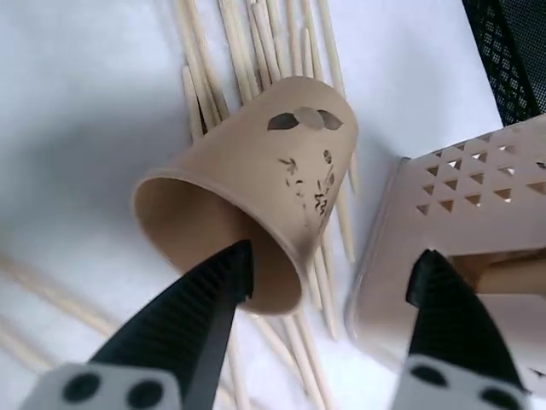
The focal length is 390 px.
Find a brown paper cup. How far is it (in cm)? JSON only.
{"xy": [260, 181], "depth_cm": 11.8}
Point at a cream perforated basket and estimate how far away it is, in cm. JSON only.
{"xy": [467, 201], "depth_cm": 20.6}
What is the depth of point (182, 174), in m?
0.113
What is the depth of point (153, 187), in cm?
14.1
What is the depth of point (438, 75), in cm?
35.9
